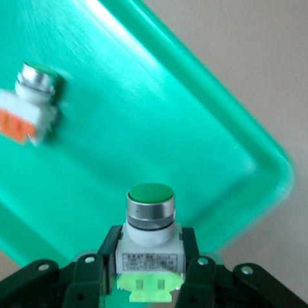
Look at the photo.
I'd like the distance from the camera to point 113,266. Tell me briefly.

Point 113,266 lies at roughly 0.133 m from the camera.

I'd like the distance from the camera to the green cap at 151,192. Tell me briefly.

The green cap at 151,192 lies at roughly 0.140 m from the camera.

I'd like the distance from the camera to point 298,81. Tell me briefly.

Point 298,81 lies at roughly 0.199 m from the camera.

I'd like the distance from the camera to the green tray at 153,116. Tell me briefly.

The green tray at 153,116 lies at roughly 0.221 m from the camera.

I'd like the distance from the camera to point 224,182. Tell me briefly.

Point 224,182 lies at roughly 0.227 m from the camera.

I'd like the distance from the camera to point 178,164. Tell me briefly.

Point 178,164 lies at roughly 0.228 m from the camera.

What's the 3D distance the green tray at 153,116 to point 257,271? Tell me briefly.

The real-world distance between the green tray at 153,116 and point 257,271 is approximately 0.151 m.

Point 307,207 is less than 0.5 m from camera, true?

Yes

